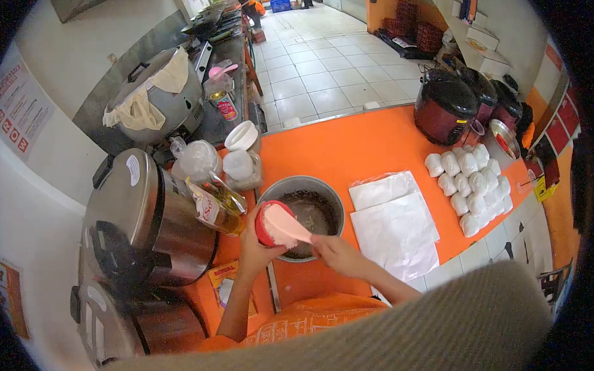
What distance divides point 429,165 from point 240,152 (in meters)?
0.678

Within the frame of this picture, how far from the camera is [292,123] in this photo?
0.825 metres

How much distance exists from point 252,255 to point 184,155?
1.376ft

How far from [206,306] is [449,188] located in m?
0.935

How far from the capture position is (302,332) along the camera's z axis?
22.6 centimetres

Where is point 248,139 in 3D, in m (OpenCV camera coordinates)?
(-0.168, -0.163, 0.673)

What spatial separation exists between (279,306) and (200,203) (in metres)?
0.375

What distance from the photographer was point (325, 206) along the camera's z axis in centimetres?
61.5

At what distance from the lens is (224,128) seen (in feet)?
2.970

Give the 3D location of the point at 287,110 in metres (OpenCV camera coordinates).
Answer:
(-0.094, -0.802, 2.021)

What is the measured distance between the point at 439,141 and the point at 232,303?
0.887 meters

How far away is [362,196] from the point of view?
63.1 cm

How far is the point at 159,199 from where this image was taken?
0.369 m

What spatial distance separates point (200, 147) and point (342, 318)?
0.665 m

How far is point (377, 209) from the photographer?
0.601 m

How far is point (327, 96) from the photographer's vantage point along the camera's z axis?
203.5 cm

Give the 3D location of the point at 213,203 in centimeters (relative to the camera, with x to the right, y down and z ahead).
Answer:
(-21.6, 4.7, 48.3)

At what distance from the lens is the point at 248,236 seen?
35.7cm
